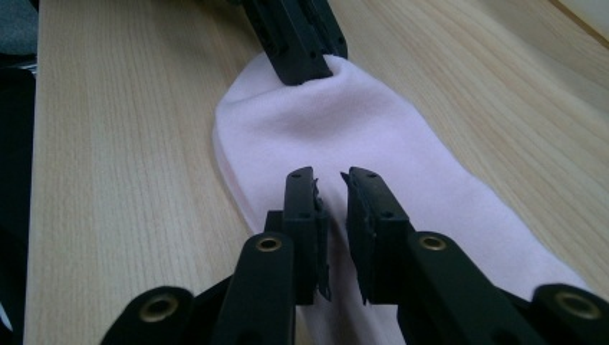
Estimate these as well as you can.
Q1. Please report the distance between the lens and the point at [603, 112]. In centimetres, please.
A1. 14.3 centimetres

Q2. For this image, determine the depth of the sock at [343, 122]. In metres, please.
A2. 0.114 metres

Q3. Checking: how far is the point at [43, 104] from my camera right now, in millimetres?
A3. 139 millimetres

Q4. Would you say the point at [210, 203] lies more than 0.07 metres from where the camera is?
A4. Yes

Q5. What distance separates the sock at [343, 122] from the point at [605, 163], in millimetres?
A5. 113 millimetres

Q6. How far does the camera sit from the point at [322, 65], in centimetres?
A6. 11.2 centimetres

